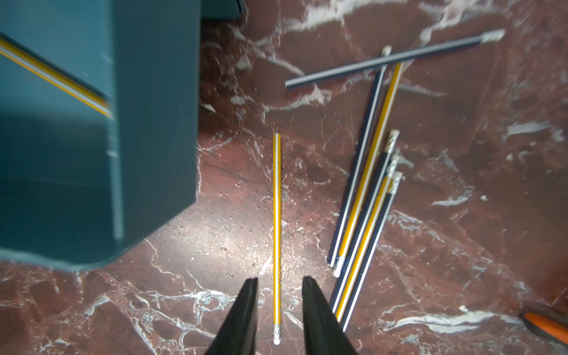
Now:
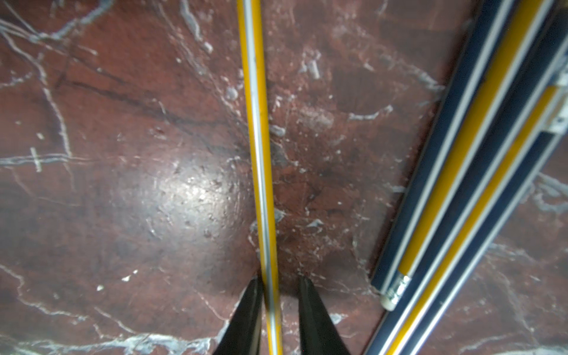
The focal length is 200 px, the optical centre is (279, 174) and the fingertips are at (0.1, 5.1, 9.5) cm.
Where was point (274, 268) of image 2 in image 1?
[280, 250]
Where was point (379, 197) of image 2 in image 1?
[328, 217]
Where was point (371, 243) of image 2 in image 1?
[326, 241]
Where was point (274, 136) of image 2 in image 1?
[283, 189]
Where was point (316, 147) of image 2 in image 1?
[301, 194]
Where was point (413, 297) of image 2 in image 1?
[346, 270]
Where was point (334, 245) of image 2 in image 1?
[309, 241]
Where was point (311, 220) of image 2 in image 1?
[298, 227]
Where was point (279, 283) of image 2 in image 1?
[281, 260]
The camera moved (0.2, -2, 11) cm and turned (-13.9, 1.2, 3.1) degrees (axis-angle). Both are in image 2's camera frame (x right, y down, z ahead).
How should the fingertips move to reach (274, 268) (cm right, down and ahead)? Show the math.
In image 1: (280, 250)
Lens distortion: small
With the camera's turn undone = (280, 250) rotated by (13.9, -1.2, -3.1) degrees = (278, 198)
Parallax in y = 198 - 268 = -70 px
Pixels from centre = 198 - 174 = 24 px
Depth = (focal length * move down - pixels from centre * move ahead) / parallax = (200 * (-2) - 24 * 11) / (-70) = (-400 - 264) / (-70) = -664 / (-70) = 9.5 cm
Right of the camera: about -0.2 cm
Down from the camera: about 4.2 cm
From the fingertips = (right, down, depth) - fingertips = (-0.2, 4.2, 9.5) - (0.1, 5.1, 9.5) = (-0.3, -0.9, 0.0) cm
Is that point where the fingertips would close? yes
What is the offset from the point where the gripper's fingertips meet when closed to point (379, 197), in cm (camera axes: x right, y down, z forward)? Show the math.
In image 1: (328, 217)
Lens distortion: small
With the camera's turn undone = (328, 217) rotated by (13.9, -1.2, -3.1) degrees = (324, 165)
Parallax in x = 324 - 379 = -55 px
Pixels from centre = 324 - 279 = 45 px
Depth = (focal length * move right - pixels from centre * move ahead) / parallax = (200 * 0.2 - 45 * 11) / (-55) = (40 - 495) / (-55) = -455 / (-55) = 8.3 cm
Right of the camera = (x - centre x) * depth / focal length = (379 - 279) * 8.3 / 200 = 4.2 cm
Down from the camera = (y - centre y) * depth / focal length = (197 - 174) * 8.3 / 200 = 1.0 cm
From the fingertips = (right, down, depth) - fingertips = (4.2, 1.0, 8.3) - (0.1, 5.1, 9.5) = (4.1, -4.1, -1.2) cm
Is that point where the fingertips would close? no
